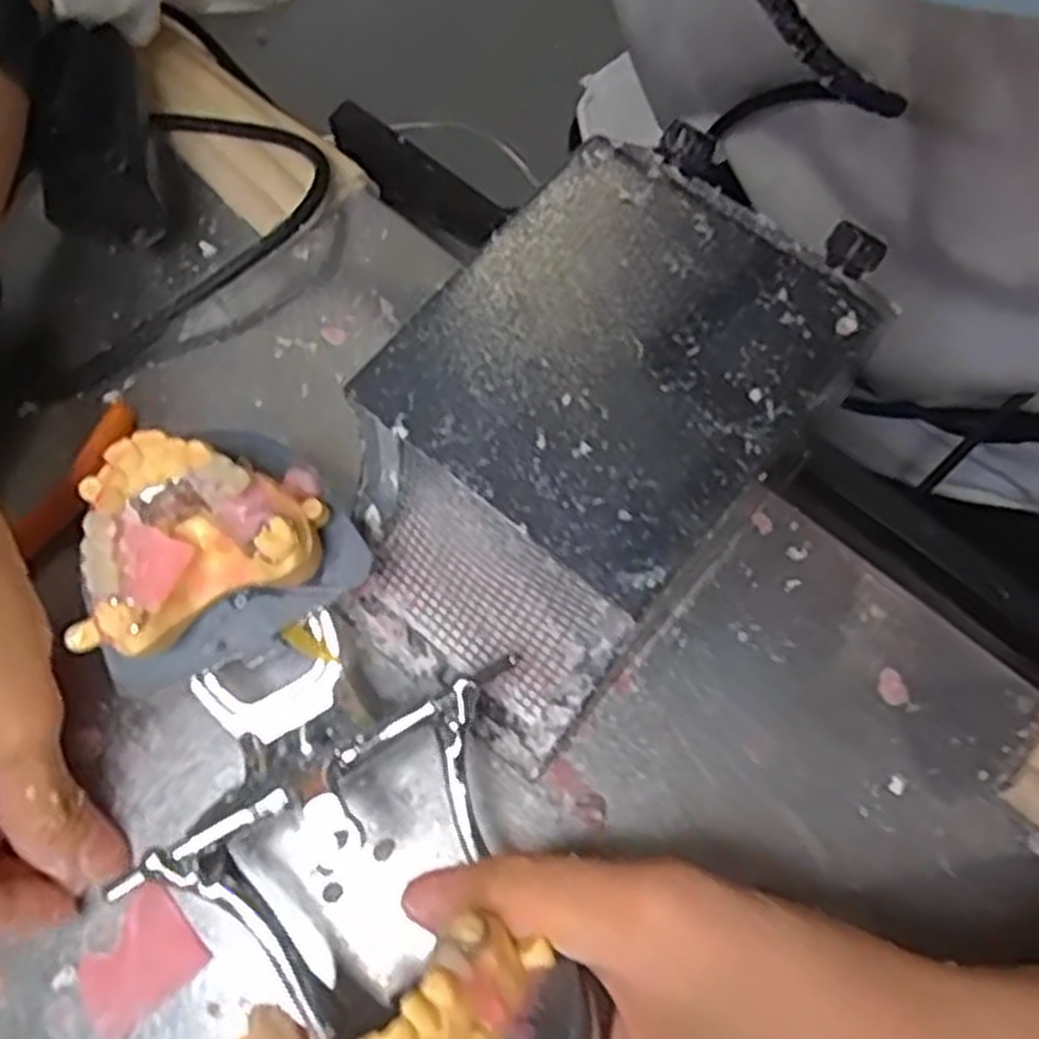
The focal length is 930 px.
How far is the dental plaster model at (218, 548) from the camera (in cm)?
23.5
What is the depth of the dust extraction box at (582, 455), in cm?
24.5
